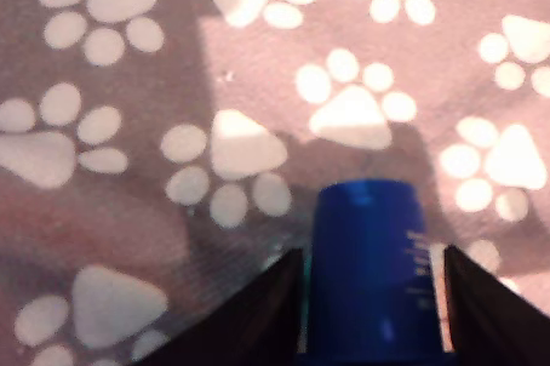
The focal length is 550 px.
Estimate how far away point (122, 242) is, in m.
0.126
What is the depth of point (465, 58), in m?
0.170
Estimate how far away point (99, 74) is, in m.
0.143
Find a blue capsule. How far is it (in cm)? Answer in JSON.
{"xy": [371, 285], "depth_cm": 10.6}
